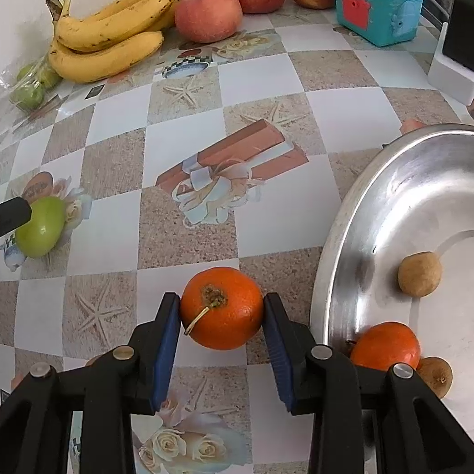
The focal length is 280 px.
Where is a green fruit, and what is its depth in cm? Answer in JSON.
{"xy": [38, 235], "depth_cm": 17.9}
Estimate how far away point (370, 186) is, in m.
0.121
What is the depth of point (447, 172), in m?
0.131
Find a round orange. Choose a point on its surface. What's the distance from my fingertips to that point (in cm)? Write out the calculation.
Where the fingertips would meet: at (220, 305), depth: about 12.9 cm
Round orange: at (233, 299), depth: about 10.5 cm
Forward = object depth - fingertip depth = 10.5 - 12.9 = -2.4 cm
Right of the fingertips: about 0.5 cm
Down from the fingertips: about -0.9 cm
Distance = sqrt(forward^2 + right^2 + down^2) = sqrt((-2.4)^2 + 0.5^2 + (-0.9)^2) = 2.6 cm
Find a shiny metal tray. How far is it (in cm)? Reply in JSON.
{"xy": [413, 210], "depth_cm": 13.7}
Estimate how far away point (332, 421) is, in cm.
4.9
